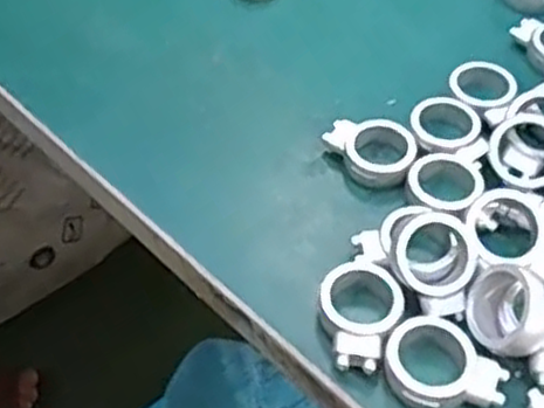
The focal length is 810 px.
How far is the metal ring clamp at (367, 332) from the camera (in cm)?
25.1
